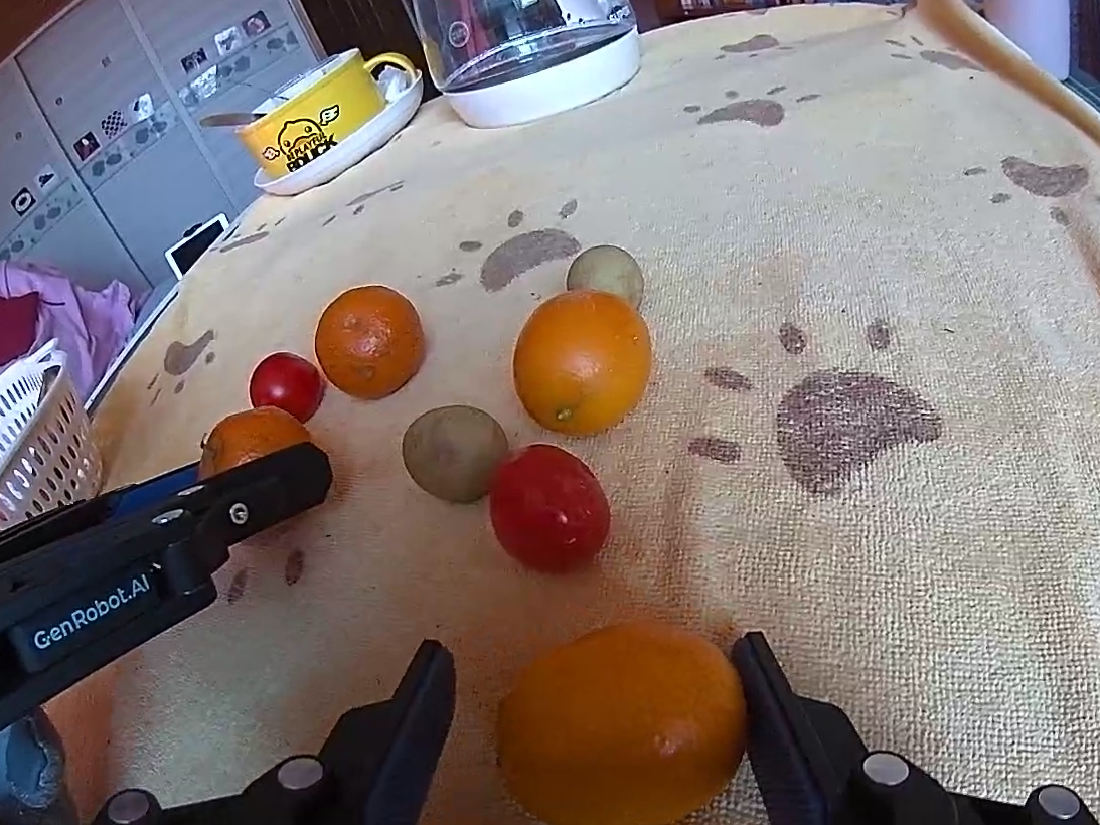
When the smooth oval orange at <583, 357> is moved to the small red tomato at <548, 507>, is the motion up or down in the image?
Down.
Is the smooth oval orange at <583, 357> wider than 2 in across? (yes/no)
No.
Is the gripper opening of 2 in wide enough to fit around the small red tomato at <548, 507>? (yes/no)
Yes.
